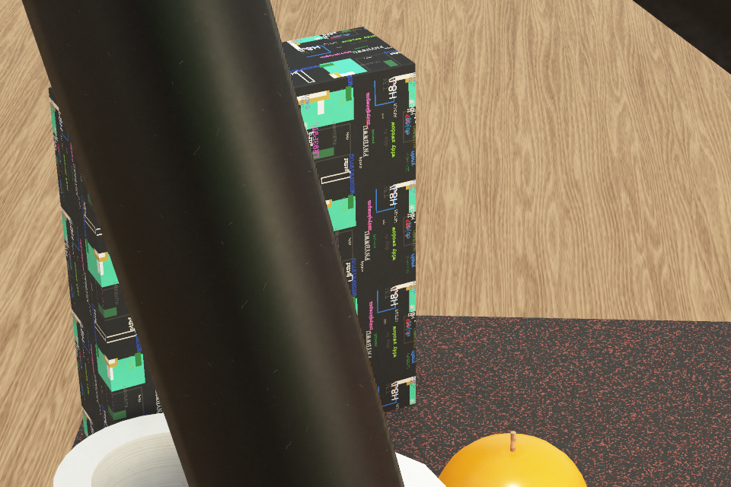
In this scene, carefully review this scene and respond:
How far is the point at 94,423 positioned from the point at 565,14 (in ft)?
7.99

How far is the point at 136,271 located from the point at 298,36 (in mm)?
2669

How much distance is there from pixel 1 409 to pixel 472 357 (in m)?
1.20

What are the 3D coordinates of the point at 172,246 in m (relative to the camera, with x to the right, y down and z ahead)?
(-0.060, 0.001, 0.551)

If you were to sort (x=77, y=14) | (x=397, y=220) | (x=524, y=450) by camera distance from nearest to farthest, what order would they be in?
(x=77, y=14) < (x=524, y=450) < (x=397, y=220)

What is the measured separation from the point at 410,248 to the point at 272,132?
419 millimetres

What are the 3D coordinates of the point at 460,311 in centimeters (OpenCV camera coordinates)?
(12.3, 8.9, 232.4)

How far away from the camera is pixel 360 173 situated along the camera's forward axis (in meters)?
0.93

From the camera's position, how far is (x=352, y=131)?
2.992 feet

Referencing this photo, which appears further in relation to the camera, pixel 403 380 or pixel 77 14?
pixel 403 380

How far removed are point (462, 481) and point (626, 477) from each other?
14.1 cm

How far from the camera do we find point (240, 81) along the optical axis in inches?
21.07

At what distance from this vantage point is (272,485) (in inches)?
23.20

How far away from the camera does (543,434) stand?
3.218ft

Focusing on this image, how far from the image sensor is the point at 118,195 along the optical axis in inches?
21.62

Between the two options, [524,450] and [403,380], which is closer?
[524,450]

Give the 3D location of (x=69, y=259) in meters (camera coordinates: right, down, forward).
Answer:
(-0.154, 0.009, 0.929)

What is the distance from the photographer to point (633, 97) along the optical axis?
9.645 ft

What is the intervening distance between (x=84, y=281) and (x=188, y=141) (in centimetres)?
39.2

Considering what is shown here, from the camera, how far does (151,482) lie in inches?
35.93

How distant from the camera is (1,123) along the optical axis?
288.0 cm

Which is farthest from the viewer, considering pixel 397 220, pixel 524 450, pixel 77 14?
pixel 397 220

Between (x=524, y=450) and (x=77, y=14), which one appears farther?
(x=524, y=450)
